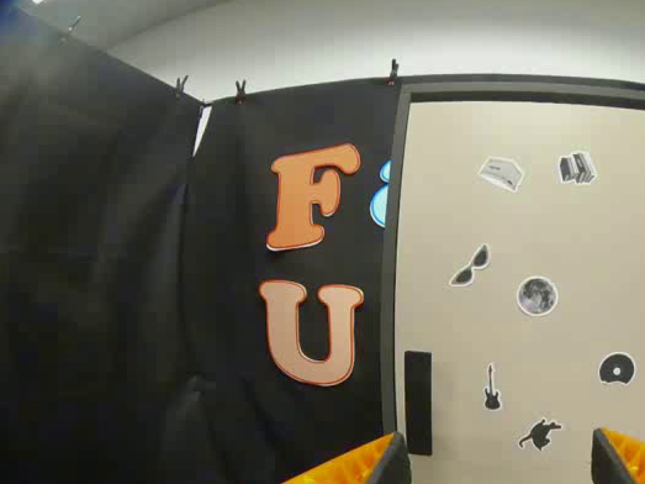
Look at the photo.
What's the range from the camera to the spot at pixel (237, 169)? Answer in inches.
47.5
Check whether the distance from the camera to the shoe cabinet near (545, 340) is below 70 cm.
yes
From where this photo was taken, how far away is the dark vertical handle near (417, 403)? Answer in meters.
0.390
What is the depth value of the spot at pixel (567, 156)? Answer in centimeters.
37.5
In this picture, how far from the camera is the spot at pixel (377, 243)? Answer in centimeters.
96.0
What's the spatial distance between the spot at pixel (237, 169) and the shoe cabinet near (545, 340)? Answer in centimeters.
105.0
